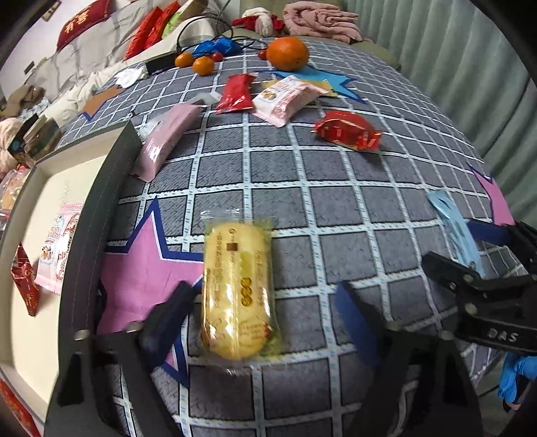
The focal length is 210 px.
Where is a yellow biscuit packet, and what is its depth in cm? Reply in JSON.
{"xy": [237, 292], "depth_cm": 10.0}
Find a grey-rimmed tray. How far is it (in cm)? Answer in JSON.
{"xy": [101, 215], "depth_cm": 11.9}
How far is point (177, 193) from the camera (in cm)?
14.6
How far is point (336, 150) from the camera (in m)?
0.166
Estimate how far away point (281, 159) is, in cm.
16.0
